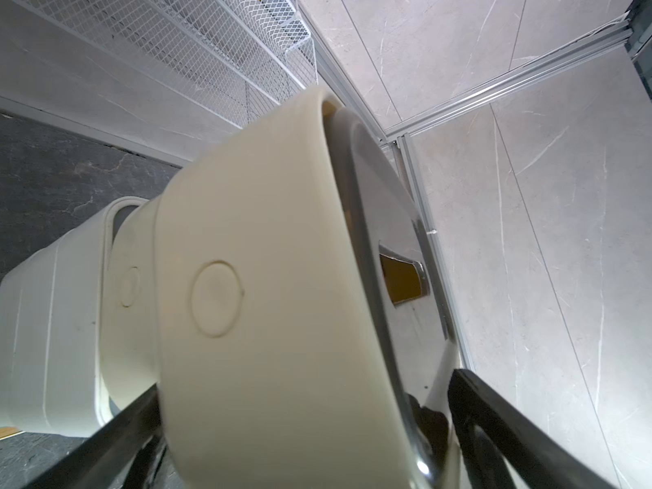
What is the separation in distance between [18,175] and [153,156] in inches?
8.97

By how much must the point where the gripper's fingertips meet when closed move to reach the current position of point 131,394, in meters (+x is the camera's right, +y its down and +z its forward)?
(-0.080, 0.013, 0.019)

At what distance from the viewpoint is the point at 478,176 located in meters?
0.688

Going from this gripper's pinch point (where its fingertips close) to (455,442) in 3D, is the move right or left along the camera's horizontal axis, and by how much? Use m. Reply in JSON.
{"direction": "right", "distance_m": 0.042}

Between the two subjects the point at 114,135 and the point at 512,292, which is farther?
the point at 512,292

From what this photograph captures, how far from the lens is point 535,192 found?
2.081 ft

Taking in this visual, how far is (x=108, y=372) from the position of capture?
12.5cm

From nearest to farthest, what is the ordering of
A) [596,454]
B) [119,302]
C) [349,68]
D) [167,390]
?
[167,390] < [119,302] < [349,68] < [596,454]

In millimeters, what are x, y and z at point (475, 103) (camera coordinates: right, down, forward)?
(376, -333, 687)

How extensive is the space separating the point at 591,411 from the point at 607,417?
2.3 cm

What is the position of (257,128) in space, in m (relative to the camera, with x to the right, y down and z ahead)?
(-0.018, -0.029, 0.071)

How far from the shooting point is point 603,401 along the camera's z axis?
22.52 inches

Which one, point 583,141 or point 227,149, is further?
point 583,141

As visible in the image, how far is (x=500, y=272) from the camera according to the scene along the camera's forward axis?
0.659 m

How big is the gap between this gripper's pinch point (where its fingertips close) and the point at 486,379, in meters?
0.726

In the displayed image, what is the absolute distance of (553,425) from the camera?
1.987 feet

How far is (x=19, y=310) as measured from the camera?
192mm

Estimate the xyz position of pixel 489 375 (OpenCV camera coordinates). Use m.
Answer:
(0.382, 0.286, 0.662)

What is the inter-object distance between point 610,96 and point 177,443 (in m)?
0.883

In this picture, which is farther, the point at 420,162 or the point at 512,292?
the point at 420,162

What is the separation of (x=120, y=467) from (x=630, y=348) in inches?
32.26

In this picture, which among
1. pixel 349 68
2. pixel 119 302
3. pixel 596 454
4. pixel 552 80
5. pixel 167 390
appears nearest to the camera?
pixel 167 390

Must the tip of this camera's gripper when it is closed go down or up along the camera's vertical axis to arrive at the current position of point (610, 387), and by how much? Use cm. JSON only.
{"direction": "down", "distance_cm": 21.7}

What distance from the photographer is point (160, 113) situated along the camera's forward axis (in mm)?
509

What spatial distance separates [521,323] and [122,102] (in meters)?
0.911

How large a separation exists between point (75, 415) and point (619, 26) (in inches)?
38.40

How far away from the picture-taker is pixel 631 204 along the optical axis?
0.562 metres
